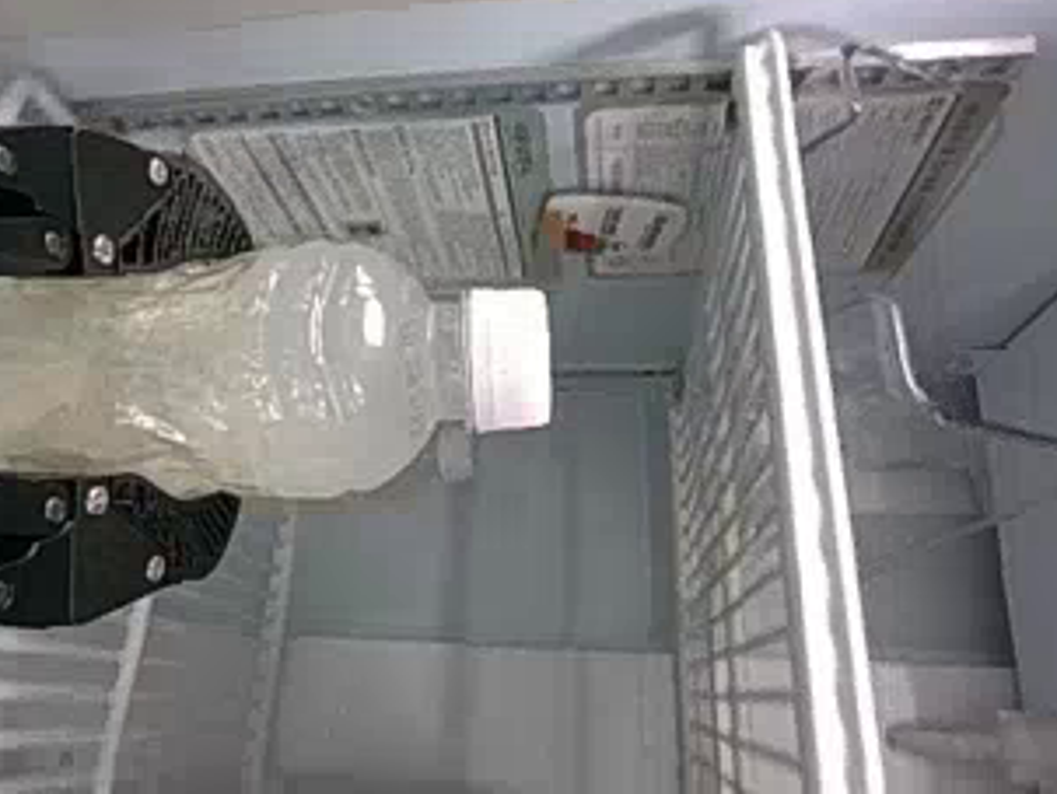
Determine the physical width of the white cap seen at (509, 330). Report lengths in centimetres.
1.7 cm
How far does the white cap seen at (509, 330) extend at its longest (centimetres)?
2.9 cm
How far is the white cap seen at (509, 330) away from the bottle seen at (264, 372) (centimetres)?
5.0 cm
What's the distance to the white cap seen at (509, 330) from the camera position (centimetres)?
16.1 cm
